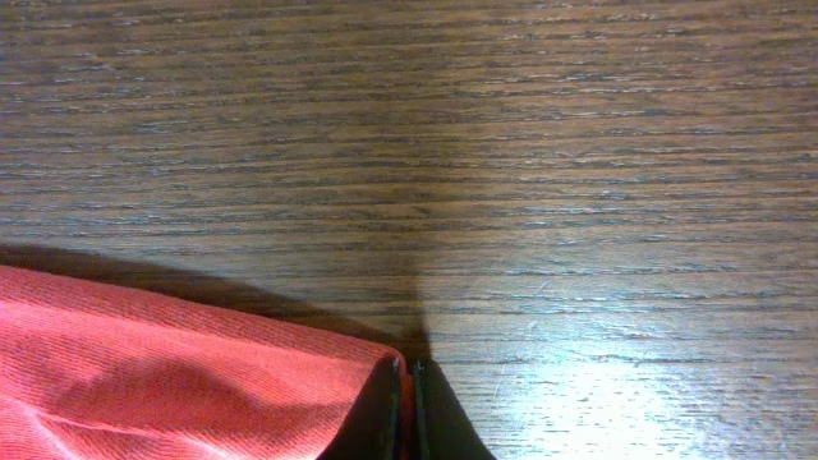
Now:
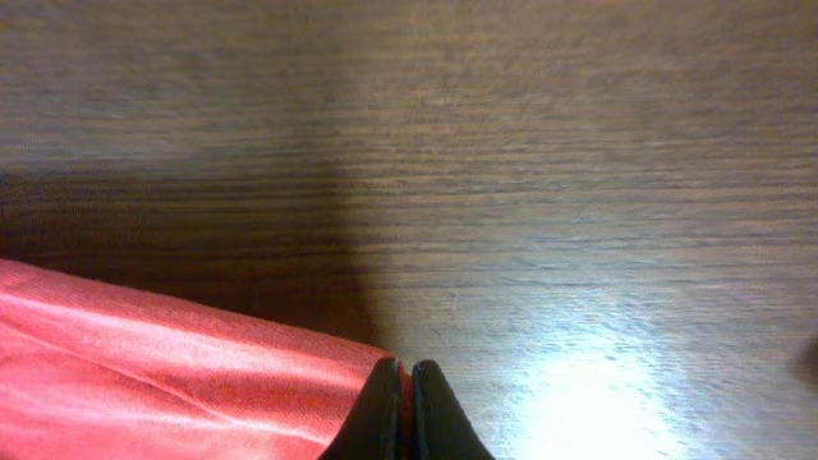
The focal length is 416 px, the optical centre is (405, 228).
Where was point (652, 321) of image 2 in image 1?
[789, 412]
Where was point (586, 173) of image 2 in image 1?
[700, 197]
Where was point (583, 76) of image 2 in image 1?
[705, 49]
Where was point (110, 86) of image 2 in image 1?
out of view
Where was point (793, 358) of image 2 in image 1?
out of view
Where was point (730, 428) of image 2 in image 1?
out of view
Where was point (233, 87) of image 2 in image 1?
[169, 69]
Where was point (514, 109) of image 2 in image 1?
[595, 101]
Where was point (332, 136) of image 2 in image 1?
[319, 141]
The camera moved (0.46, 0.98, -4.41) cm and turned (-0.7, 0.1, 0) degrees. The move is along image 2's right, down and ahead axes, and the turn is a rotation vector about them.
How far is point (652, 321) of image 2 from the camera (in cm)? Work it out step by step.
Same point in image 1: (789, 412)
Lens distortion: small
With the camera's turn undone = (789, 412) rotated by (0.7, -0.1, 0) degrees = (786, 406)
Parallax in x = 786 - 652 = 134 px
Pixels from centre = 786 - 405 = 381 px
Depth = (focal length * move right - pixels from centre * move ahead) / parallax = (416 * 0.46 - 381 * (-4.41)) / 134 = (191.36 - (-1680.21)) / 134 = 1871.57 / 134 = 14.0 cm
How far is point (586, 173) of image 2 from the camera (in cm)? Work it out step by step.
Same point in image 1: (700, 197)
Lens distortion: small
With the camera's turn undone = (700, 197) rotated by (0.7, -0.1, 0) degrees = (699, 192)
Parallax in x = 699 - 586 = 113 px
Pixels from centre = 699 - 405 = 294 px
Depth = (focal length * move right - pixels from centre * move ahead) / parallax = (416 * 0.46 - 294 * (-4.41)) / 113 = (191.36 - (-1296.54)) / 113 = 1487.9 / 113 = 13.2 cm
